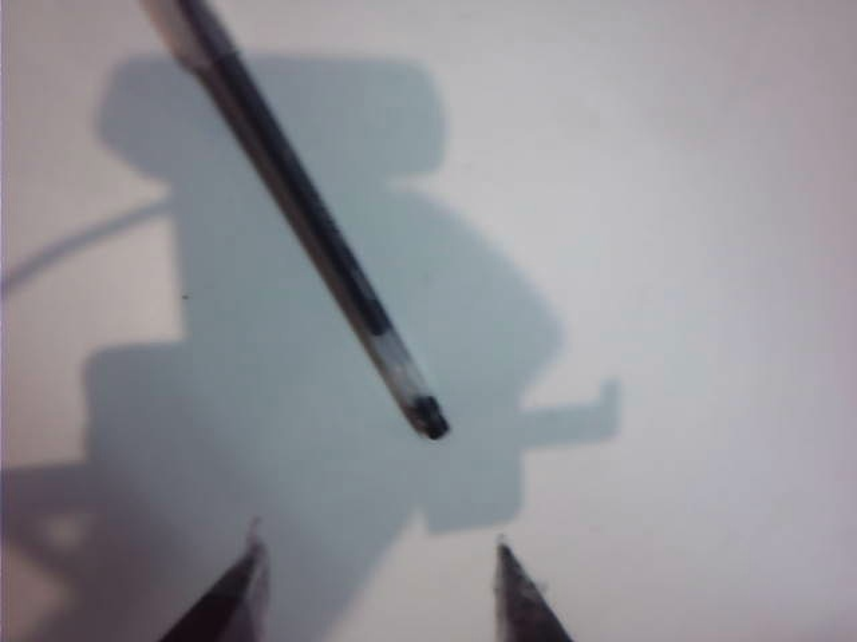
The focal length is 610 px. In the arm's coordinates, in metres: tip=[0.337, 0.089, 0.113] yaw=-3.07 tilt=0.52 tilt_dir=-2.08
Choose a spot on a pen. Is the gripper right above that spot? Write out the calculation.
Pen: pixel (197, 39)
Spot straight below the gripper: (322, 413)
Error right in the picture ≈ -0.030 m
Error up in the picture ≈ 0.098 m
Picture right, in the arm's axes = (cos(yaw), sin(yaw)) = (cos(-3.07), sin(-3.07)) = (-0.997, -0.072)
Picture up, in the arm's axes = (-sin(yaw), cos(yaw)) = (0.072, -0.997)
Move = error right · picture right + error up · picture up = -0.030 · (-0.997, -0.072) + 0.098 · (0.072, -0.997) = (0.037, -0.096) m
Target = tip + move = (0.337, 0.089) + (0.037, -0.096) = (0.374, -0.007) m
Length of the move = √(0.037² + (-0.096)²) = 0.103 m
Lined up (within 0.02 m)? 0.103 ≥ 0.02, so no
